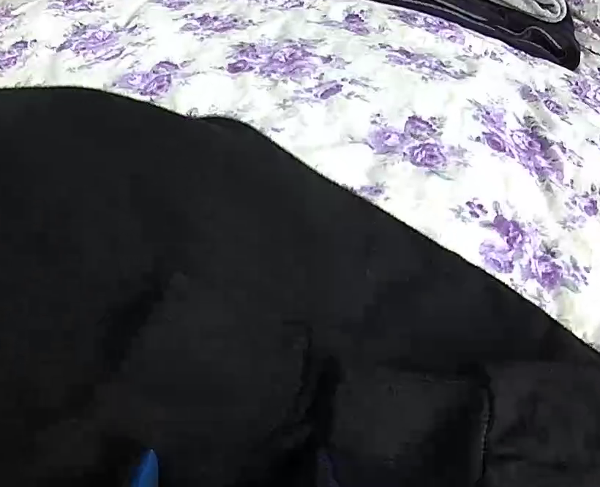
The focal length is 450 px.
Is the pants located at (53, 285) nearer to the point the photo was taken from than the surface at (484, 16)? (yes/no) Yes
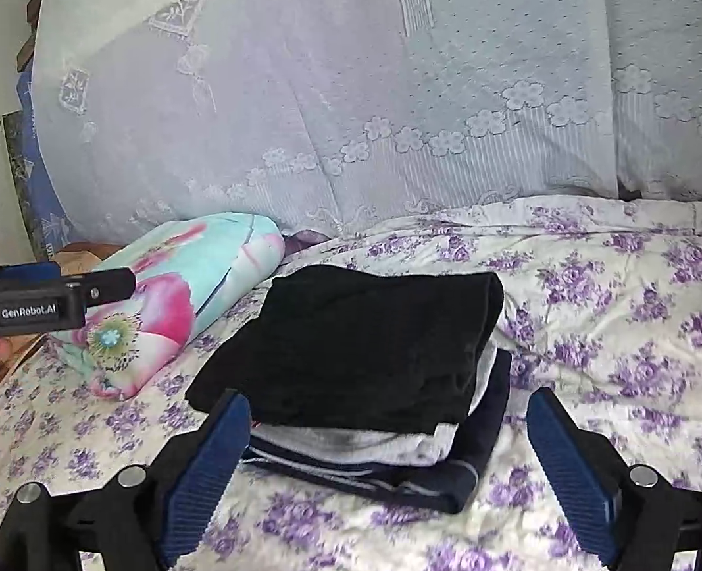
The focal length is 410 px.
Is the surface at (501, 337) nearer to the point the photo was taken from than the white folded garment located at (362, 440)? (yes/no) No
